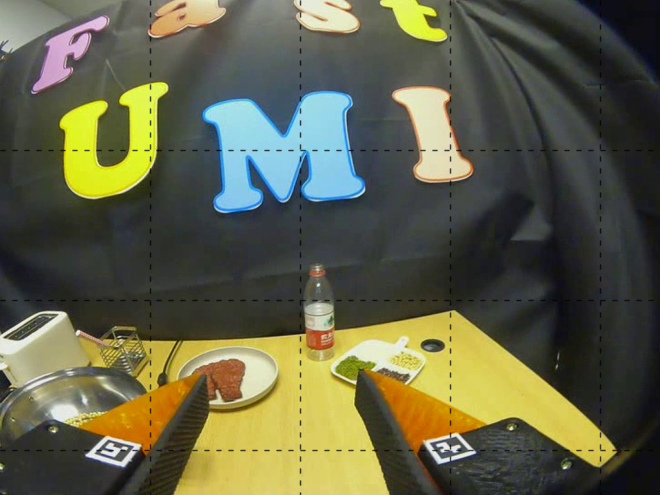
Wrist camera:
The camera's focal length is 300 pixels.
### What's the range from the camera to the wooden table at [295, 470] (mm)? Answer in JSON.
{"value_mm": 285}

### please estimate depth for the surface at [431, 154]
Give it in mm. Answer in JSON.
{"value_mm": 669}

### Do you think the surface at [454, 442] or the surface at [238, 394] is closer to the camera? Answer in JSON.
{"value": "surface at [454, 442]"}

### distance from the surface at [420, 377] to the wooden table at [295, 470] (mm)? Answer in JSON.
{"value_mm": 302}

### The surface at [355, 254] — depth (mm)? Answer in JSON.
{"value_mm": 685}

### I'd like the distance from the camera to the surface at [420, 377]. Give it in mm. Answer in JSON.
{"value_mm": 490}

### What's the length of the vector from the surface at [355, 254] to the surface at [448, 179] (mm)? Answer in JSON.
{"value_mm": 322}

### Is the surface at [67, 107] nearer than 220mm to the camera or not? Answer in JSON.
{"value": false}

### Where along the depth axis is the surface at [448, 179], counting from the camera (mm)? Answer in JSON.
{"value_mm": 681}

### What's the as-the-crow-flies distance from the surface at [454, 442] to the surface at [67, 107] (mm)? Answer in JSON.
{"value_mm": 1001}

